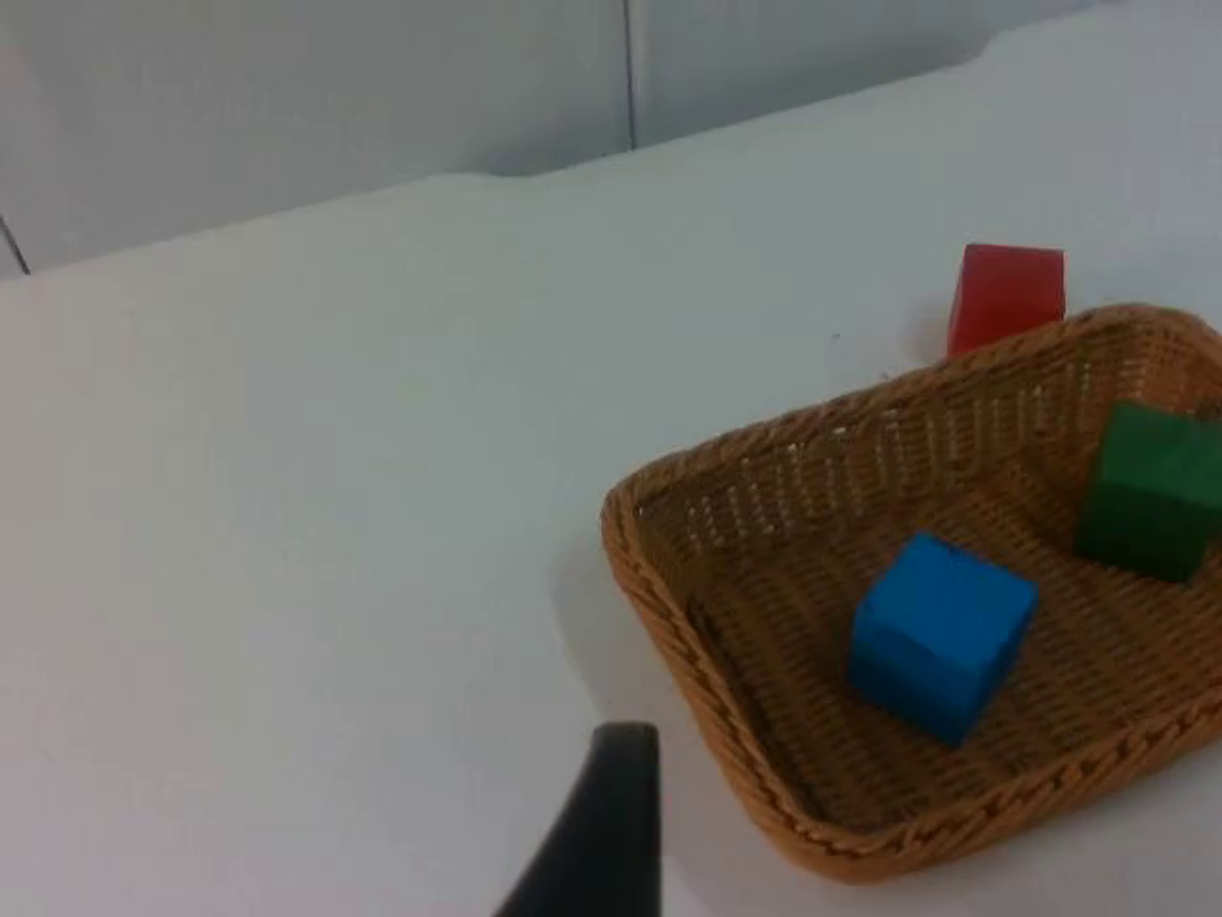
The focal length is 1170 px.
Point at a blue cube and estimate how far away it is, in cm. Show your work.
Pixel: (940, 625)
Edge pixels: (893, 710), (979, 559)
Size in pixels = √((979 − 893)² + (710 − 559)²) = 174 px
True size ≈ 6.6 cm
Depth = focal length × true size ÷ size in pixels = 1170 × 6.6 ÷ 174 = 44.4 cm
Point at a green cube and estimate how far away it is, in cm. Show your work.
Pixel: (1152, 514)
Edge pixels: (1137, 570), (1181, 415)
Size in pixels = √((1181 − 1137)² + (570 − 415)²) = 161 px
True size ≈ 6.7 cm
Depth = focal length × true size ÷ size in pixels = 1170 × 6.7 ÷ 161 = 48.7 cm
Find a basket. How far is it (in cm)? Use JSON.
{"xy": [749, 543], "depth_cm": 51.2}
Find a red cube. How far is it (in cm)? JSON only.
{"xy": [1012, 287], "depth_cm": 58.2}
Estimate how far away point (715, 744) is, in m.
0.40
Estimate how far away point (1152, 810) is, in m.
0.44
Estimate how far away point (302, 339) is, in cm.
66.2
